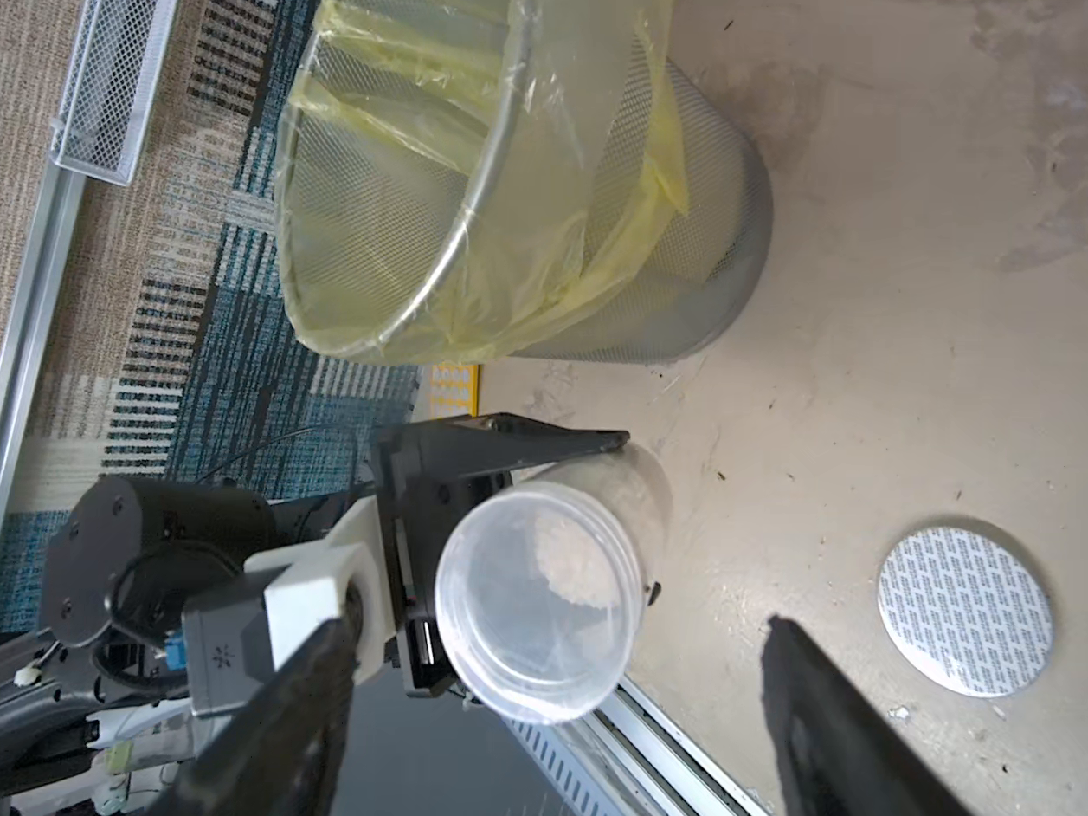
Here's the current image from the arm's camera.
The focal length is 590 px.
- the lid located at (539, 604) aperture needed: 5.4cm
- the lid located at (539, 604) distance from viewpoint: 15.4cm
